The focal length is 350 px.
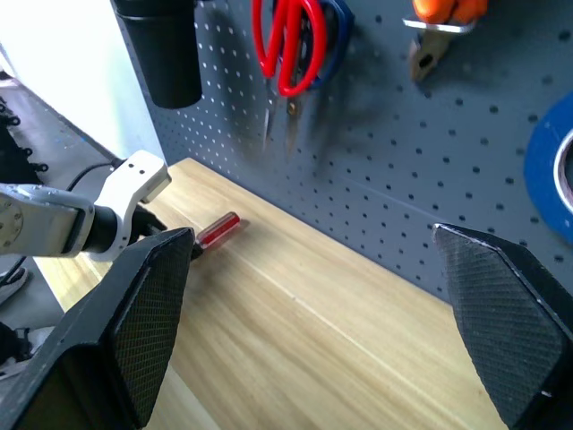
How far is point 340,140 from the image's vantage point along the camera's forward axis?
14.68 inches

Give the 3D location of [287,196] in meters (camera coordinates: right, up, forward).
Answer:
(0.010, 0.022, 0.513)

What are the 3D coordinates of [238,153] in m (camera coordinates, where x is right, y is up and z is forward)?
(-0.066, 0.091, 0.550)

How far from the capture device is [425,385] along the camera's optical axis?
1.010ft

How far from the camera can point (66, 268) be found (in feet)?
1.541

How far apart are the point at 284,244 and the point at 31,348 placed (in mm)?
1106

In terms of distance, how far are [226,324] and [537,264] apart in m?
0.346

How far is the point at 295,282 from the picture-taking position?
41.3 centimetres

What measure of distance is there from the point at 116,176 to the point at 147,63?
0.131 metres

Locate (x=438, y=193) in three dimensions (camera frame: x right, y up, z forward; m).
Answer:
(0.144, 0.016, 0.322)

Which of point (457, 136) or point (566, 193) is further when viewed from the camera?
point (457, 136)

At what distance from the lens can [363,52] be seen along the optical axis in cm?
29.6

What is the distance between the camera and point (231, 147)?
1.816ft

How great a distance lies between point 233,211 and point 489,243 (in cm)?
46.0

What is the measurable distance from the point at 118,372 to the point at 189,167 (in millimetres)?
597

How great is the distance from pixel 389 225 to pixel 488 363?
0.322 m

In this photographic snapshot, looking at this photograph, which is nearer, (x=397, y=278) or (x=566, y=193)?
(x=566, y=193)

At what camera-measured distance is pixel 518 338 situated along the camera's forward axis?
68 millimetres

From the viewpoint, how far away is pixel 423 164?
1.031 ft

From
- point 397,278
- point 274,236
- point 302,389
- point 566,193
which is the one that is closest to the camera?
point 566,193

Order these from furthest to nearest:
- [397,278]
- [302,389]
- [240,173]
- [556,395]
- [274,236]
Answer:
[240,173]
[274,236]
[397,278]
[302,389]
[556,395]

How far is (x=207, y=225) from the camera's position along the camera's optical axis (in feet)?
1.663

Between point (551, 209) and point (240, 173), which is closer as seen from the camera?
point (551, 209)
